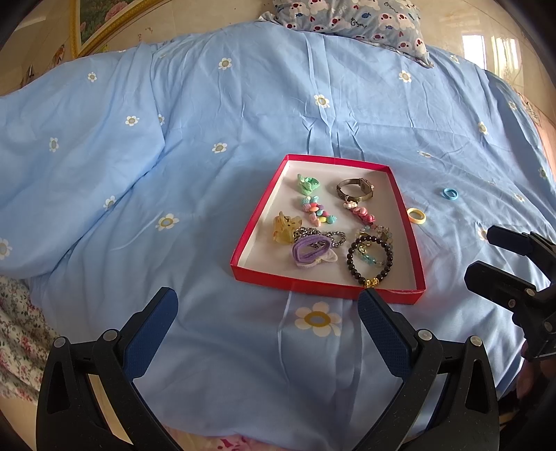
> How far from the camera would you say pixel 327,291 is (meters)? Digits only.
0.203
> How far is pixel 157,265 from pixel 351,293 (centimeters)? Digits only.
27.1
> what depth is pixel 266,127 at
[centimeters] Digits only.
56.0
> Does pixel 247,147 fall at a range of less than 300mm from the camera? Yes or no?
No
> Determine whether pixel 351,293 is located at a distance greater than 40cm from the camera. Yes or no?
No
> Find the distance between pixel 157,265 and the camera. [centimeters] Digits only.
29.6
